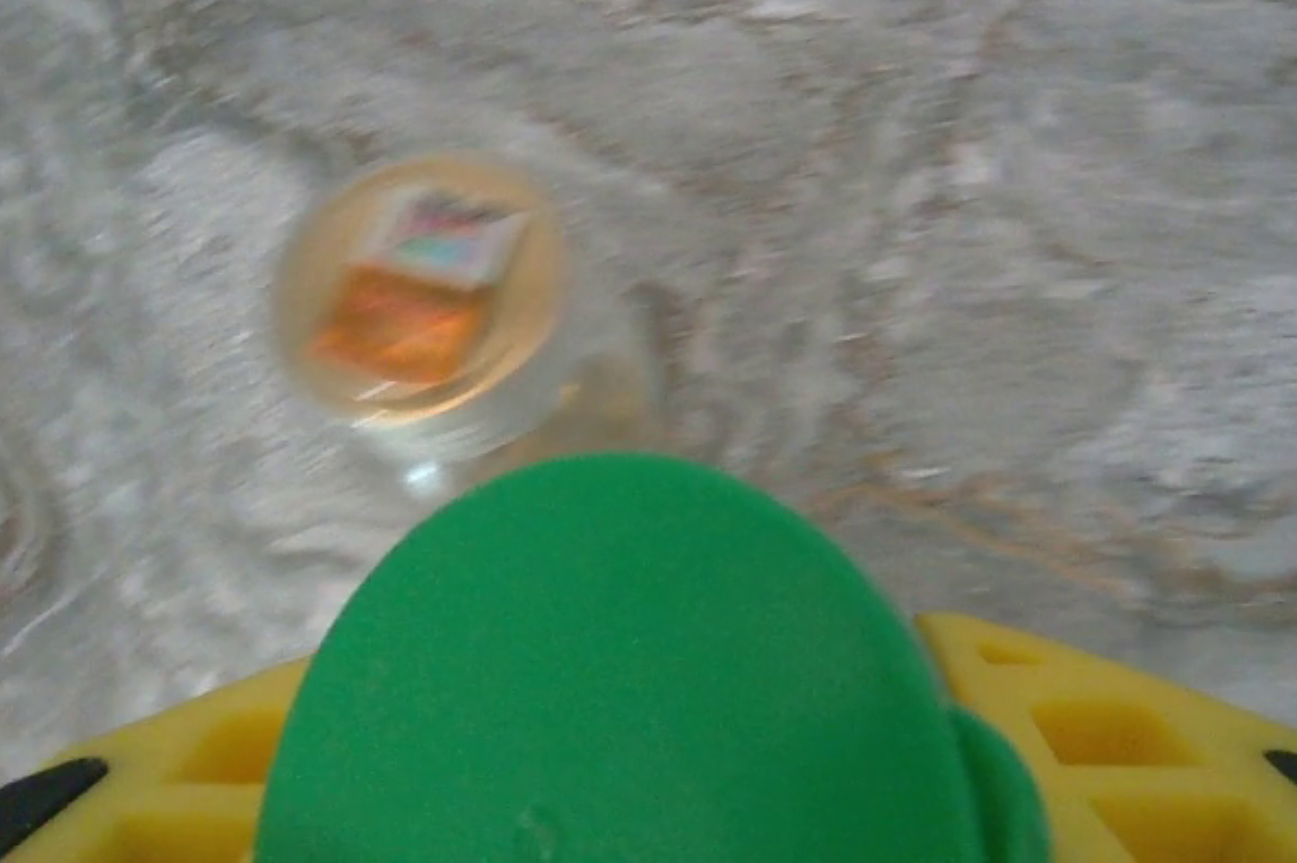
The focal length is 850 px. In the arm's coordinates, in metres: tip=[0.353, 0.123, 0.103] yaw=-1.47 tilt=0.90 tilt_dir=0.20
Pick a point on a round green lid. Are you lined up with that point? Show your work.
Round green lid: at (624, 667)
Going straight down, the gripper lands at: (679, 663)
Error right in the image ≈ 0.001 m
Error up in the image ≈ -0.004 m
Image right, in the arm's axes = (cos(yaw), sin(yaw)) = (cos(-1.47), sin(-1.47)) = (0.101, -0.995)
Image up, in the arm's axes = (-sin(yaw), cos(yaw)) = (0.995, 0.101)
Move = error right * image right + error up * image up = 0.001 * (0.101, -0.995) + (-0.004) * (0.995, 0.101) = (-0.004, -0.001) m
New position = tip + move = (0.353, 0.123) + (-0.004, -0.001) = (0.349, 0.122) m
Length of the move = sqrt((-0.004)^2 + (-0.001)^2) = 0.004 m
Lined up (within 0.02 m)? 0.004 < 0.02, so yes
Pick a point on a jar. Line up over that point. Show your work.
Jar: at (417, 308)
Going straight down, the gripper lands at: (679, 663)
Error right in the image ≈ -0.030 m
Error up in the image ≈ 0.039 m
Image right, in the arm's axes = (cos(yaw), sin(yaw)) = (cos(-1.47), sin(-1.47)) = (0.101, -0.995)
Image up, in the arm's axes = (-sin(yaw), cos(yaw)) = (0.995, 0.101)
Move = error right * image right + error up * image up = -0.030 * (0.101, -0.995) + 0.039 * (0.995, 0.101) = (0.036, 0.034) m
New position = tip + move = (0.353, 0.123) + (0.036, 0.034) = (0.389, 0.157) m
Length of the move = sqrt(0.036^2 + 0.034^2) = 0.050 m
Lined up before the move (within 0.02 m)? 0.050 >= 0.02, so no
